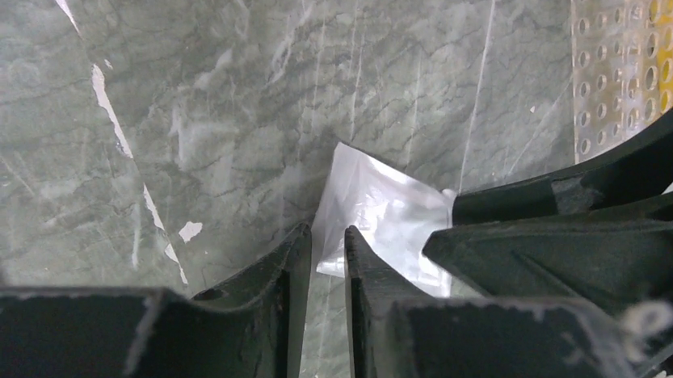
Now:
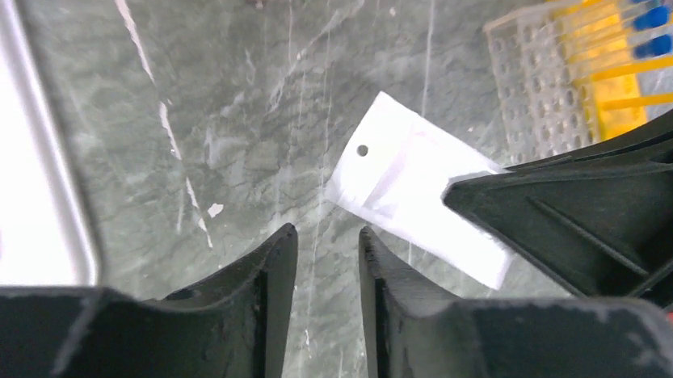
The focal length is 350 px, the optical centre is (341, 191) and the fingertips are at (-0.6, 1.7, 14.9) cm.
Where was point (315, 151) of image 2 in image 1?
[336, 141]
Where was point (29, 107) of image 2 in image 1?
out of view
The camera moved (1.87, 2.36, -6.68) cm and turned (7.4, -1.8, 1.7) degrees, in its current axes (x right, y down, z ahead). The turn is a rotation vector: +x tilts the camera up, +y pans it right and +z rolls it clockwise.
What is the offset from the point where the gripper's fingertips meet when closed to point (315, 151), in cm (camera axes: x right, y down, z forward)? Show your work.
In image 1: (336, 141)
Lens distortion: small
Without the rotation = (336, 141) rotated by (-7.4, 1.8, -1.7) degrees = (346, 187)
Disparity in y = 187 - 151 = 36 px
Pixels from centre = 187 - 191 = -4 px
Depth = (focal length * move down - pixels from centre * move ahead) / disparity = (350 * 2.36 - (-4) * (-6.68)) / 36 = (826 - 26.72) / 36 = 799.28 / 36 = 22.2 cm
Right of the camera = (x - centre x) * depth / focal length = (315 - 341) * 22.2 / 350 = -1.6 cm
Down from the camera = (y - centre y) * depth / focal length = (151 - 191) * 22.2 / 350 = -2.5 cm
Offset = (right, down, depth) - fingertips = (-1.6, -2.5, 22.2) - (-0.6, 1.7, 14.9) = (-1.0, -4.2, 7.3) cm
Between the fingers? no
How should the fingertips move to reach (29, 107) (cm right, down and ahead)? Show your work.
In image 1: out of view, so can't triangulate
Depth by eye ~ 15.2 cm
Right of the camera ~ -13.8 cm
Down from the camera ~ -3.7 cm
Offset = (right, down, depth) - fingertips = (-13.8, -3.7, 15.2) - (-0.6, 1.7, 14.9) = (-13.2, -5.4, 0.3) cm
Between the fingers? no
